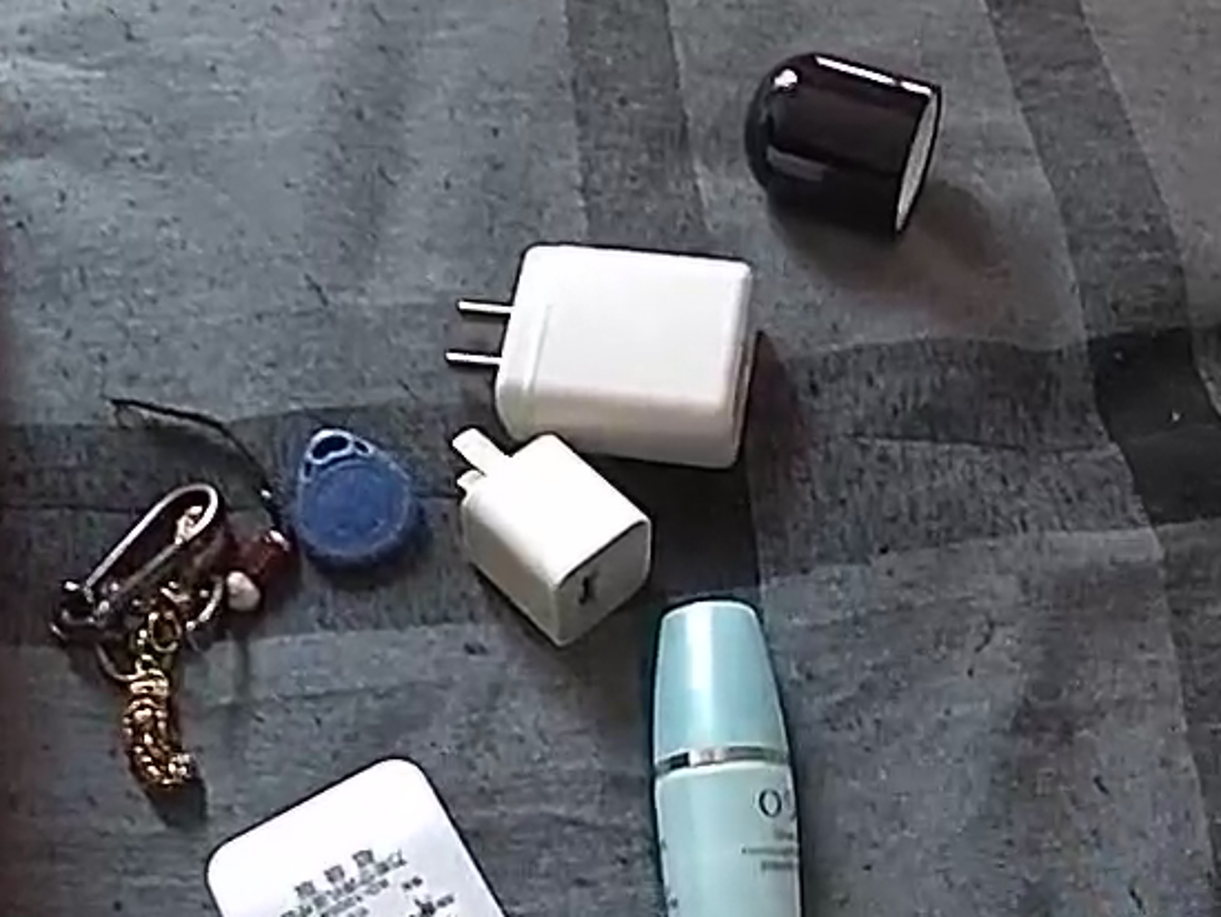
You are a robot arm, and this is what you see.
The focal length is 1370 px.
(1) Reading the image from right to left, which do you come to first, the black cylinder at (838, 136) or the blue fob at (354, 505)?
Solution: The black cylinder
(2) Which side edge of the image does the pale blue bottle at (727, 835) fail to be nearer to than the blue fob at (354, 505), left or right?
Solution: Left
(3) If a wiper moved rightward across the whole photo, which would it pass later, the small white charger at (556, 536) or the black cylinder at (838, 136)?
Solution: The black cylinder
